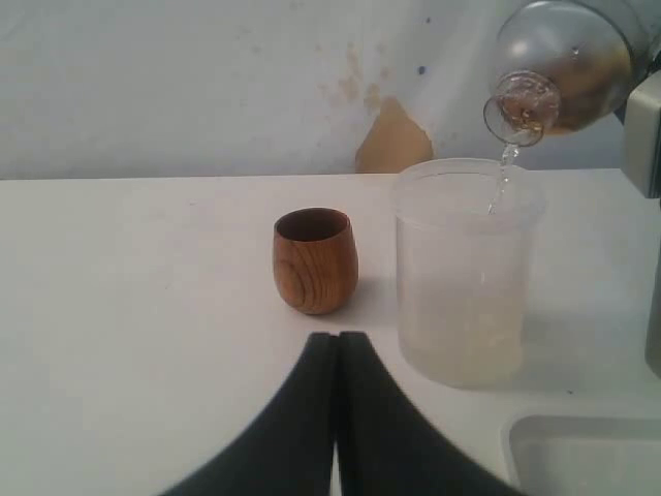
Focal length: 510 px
So which is further, point (56, 242) or the brown wooden cup at (315, 259)?
=> Out of point (56, 242) and the brown wooden cup at (315, 259), the one further from the camera is point (56, 242).
How far is point (22, 332) from the brown wooden cup at (315, 259)?
=> A straight line from point (22, 332) to the brown wooden cup at (315, 259) would be 26.8 cm long.
Of point (469, 66) and the frosted plastic cup at (466, 279), which lies nearer to the camera?
=> Of point (469, 66) and the frosted plastic cup at (466, 279), nearest the camera position is the frosted plastic cup at (466, 279).
Would point (22, 332) be farther from the viewpoint than point (311, 369)?
=> yep
